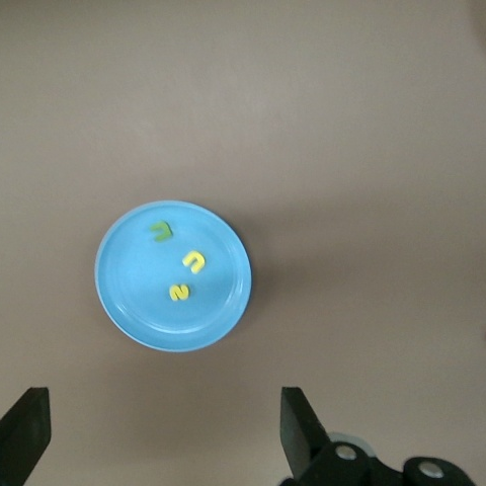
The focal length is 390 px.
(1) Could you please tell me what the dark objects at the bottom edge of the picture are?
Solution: The gripper's fingers.
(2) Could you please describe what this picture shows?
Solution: A round blue plate holding one green and two yellow letter-like pieces sits on a plain beige surface, with dark gripper parts visible at the bottom edge.
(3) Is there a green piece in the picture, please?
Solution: Yes, there is.
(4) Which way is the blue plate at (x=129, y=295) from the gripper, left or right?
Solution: left
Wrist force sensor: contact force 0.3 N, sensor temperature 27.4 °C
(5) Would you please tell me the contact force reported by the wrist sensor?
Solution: It is 0.3 N.
